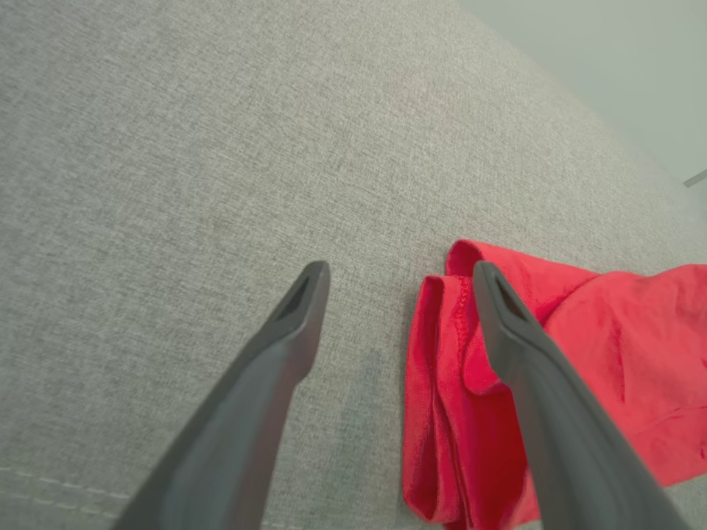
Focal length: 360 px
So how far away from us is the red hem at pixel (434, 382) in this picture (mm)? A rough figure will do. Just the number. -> 144
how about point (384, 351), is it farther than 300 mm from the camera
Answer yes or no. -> No.
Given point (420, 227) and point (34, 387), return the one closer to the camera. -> point (34, 387)
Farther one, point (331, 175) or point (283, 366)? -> point (331, 175)
